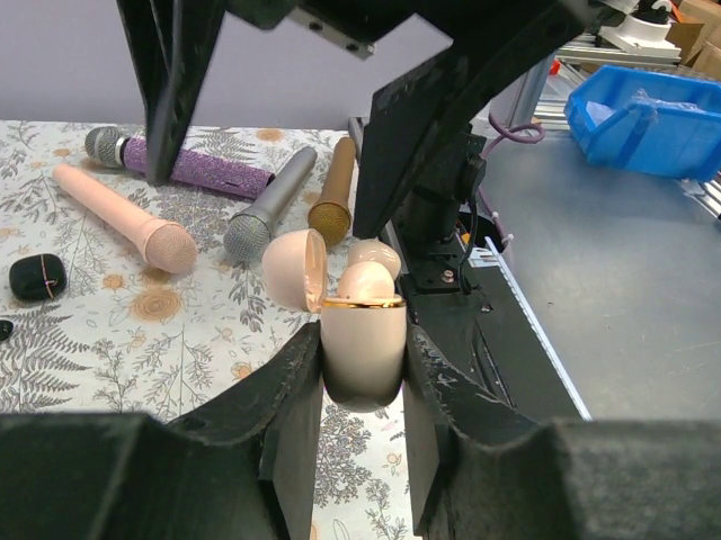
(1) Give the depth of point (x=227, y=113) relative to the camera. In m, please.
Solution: About 0.767 meters
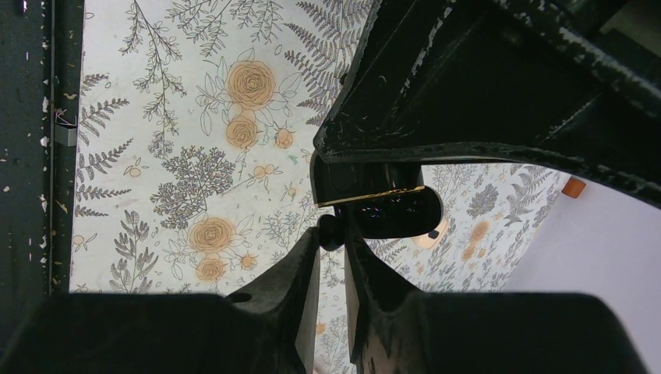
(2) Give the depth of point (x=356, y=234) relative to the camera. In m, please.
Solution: About 0.128 meters
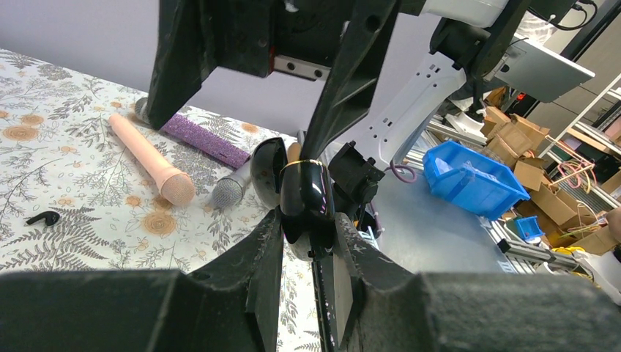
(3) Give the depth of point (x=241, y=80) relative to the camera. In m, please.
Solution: About 0.750 meters
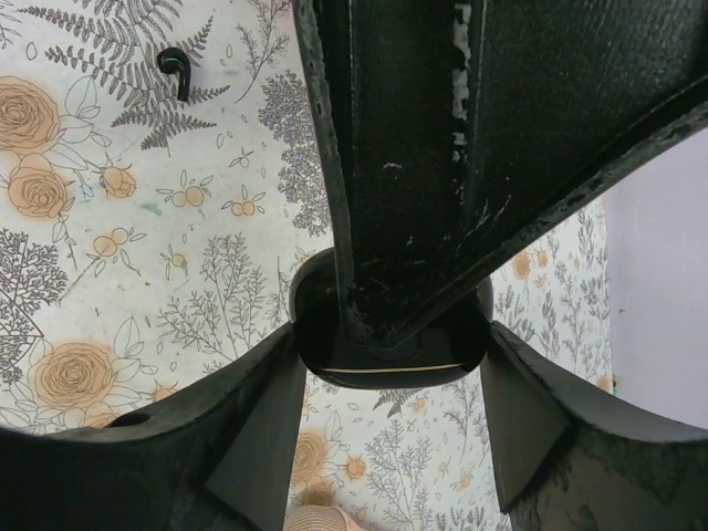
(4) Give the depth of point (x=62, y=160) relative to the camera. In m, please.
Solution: About 0.282 meters
